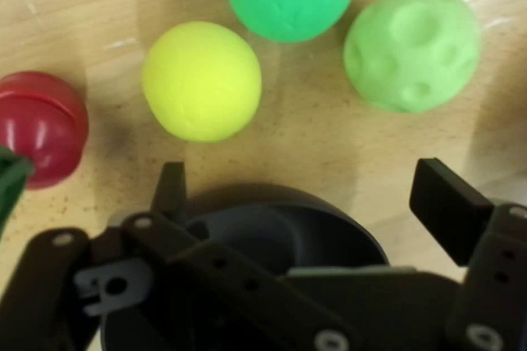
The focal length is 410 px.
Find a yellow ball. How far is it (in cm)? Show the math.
Pixel: (201, 69)
Edge pixels: (201, 22), (201, 141)
Apparent size = 141 - 22 = 119 px
Actual size ≈ 5.5 cm
Depth = focal length × actual size / apparent size = 410 × 5.5 / 119 = 18.9 cm
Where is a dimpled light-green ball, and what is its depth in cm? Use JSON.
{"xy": [413, 41], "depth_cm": 18.9}
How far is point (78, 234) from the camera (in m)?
0.105
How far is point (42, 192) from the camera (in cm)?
24.9
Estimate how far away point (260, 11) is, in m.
0.181
